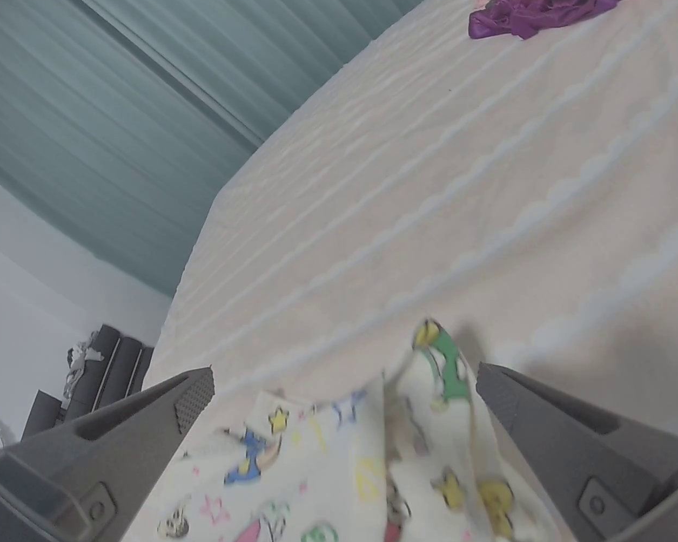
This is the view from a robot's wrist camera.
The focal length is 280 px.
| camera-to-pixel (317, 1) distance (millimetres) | 955 |
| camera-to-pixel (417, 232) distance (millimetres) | 236 |
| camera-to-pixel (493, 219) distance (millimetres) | 187 |
